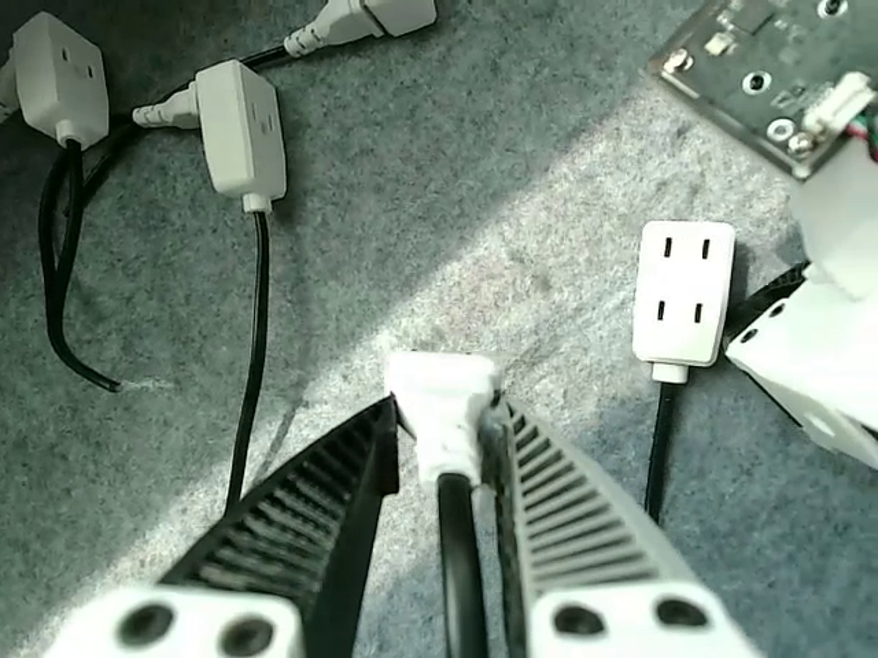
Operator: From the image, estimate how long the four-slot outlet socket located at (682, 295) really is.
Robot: 52 mm
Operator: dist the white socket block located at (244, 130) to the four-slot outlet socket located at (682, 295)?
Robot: 171 mm
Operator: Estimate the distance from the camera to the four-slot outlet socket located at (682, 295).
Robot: 222 mm
